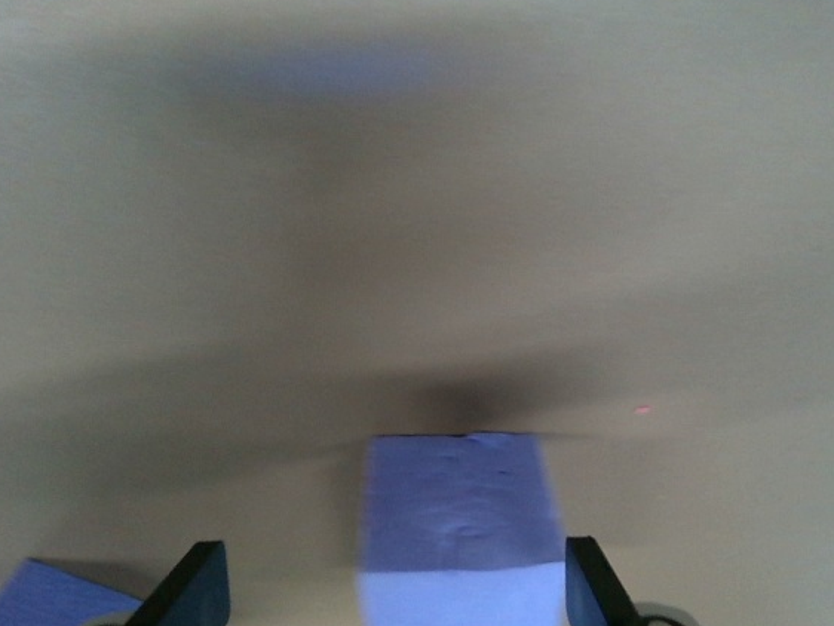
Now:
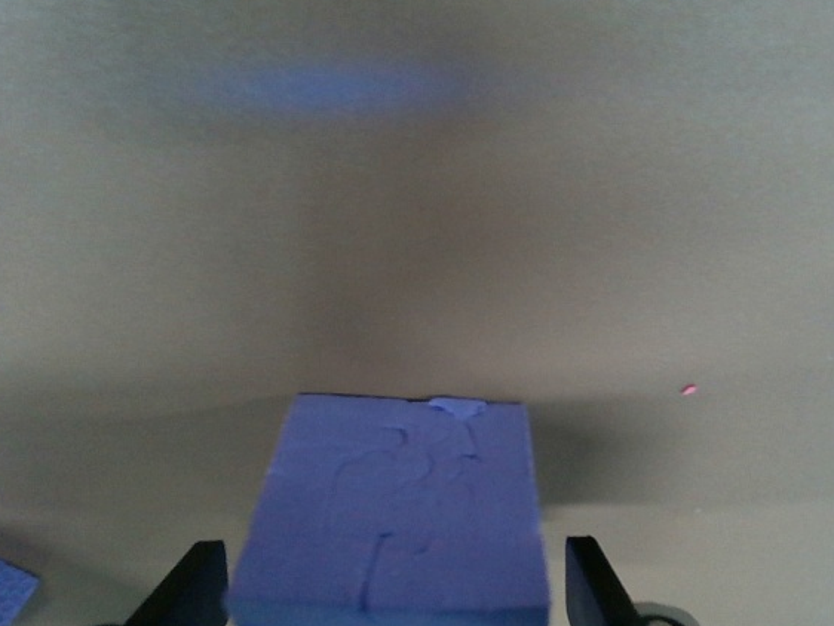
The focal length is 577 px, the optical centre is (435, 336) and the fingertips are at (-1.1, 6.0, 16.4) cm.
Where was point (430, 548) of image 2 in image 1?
[484, 532]
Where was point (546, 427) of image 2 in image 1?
[550, 451]
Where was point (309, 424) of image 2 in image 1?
[386, 457]
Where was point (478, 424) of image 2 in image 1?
[504, 450]
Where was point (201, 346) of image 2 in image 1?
[290, 409]
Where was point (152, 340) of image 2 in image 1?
[252, 407]
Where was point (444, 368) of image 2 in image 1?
[472, 413]
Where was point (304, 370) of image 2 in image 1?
[373, 420]
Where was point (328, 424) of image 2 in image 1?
[396, 458]
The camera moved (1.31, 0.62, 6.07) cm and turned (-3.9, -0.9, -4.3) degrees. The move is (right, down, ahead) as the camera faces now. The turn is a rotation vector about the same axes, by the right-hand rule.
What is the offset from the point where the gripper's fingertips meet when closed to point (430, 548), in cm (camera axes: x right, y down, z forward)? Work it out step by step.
Match in image 1: (484, 532)
Lens distortion: small
Corrected for the turn = (484, 532) rotated by (3.9, 0.9, 4.3) degrees = (479, 493)
Disparity in y = 493 − 548 = -55 px
Pixels from centre = 493 − 336 = 157 px
Depth = (focal length × move down − pixels from centre × move ahead) ÷ disparity = (577 × 0.62 − 157 × 6.07) ÷ (-55) = (357.74 − 952.99) ÷ (-55) = -595.25 ÷ (-55) = 10.8 cm
Right of the camera = (x − centre x) × depth ÷ focal length = (430 − 435) × 10.8 ÷ 577 = -0.1 cm
Down from the camera = (y − centre y) × depth ÷ focal length = (548 − 336) × 10.8 ÷ 577 = 4.0 cm
Offset = (right, down, depth) − fingertips = (-0.1, 4.0, 10.8) − (-1.1, 6.0, 16.4) = (1.0, -2.0, -5.6) cm
Between the fingers? no
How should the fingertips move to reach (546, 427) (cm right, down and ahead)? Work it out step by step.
Match in image 1: (550, 451)
Lens distortion: small
Corrected for the turn = (550, 451) rotated by (3.9, 0.9, 4.3) degrees = (551, 420)
Disparity in y = 420 − 427 = -7 px, too small to triangulate
Depth by eye ≈ 15.8 cm
Right of the camera = (x − centre x) × depth ÷ focal length = (546 − 435) × 15.8 ÷ 577 = 3.0 cm
Down from the camera = (y − centre y) × depth ÷ focal length = (427 − 336) × 15.8 ÷ 577 = 2.5 cm
Offset = (right, down, depth) − fingertips = (3.0, 2.5, 15.8) − (-1.1, 6.0, 16.4) = (4.1, -3.5, -0.6) cm
Between the fingers? no
